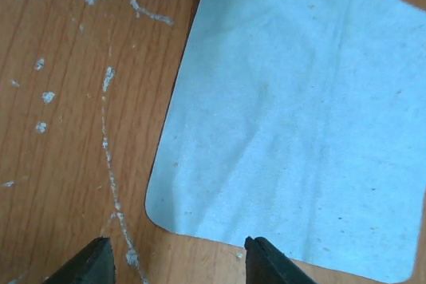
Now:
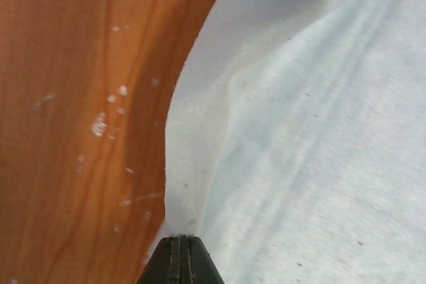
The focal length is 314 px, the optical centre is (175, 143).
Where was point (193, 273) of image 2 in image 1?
on the gripper
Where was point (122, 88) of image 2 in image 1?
out of view
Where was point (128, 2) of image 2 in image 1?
out of view
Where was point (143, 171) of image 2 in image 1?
out of view
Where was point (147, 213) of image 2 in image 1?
out of view
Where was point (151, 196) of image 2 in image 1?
out of view
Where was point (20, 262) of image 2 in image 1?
out of view
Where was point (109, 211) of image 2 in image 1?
out of view
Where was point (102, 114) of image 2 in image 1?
out of view
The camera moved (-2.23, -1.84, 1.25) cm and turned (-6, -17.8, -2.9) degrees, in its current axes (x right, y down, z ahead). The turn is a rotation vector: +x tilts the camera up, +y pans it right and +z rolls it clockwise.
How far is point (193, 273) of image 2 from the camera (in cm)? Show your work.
Same point in image 1: it moves with the camera, so can't triangulate
Estimated depth ≈ 7.0 cm
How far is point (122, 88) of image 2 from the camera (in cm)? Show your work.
Same point in image 1: out of view, so can't triangulate
Estimated depth ≈ 12.1 cm
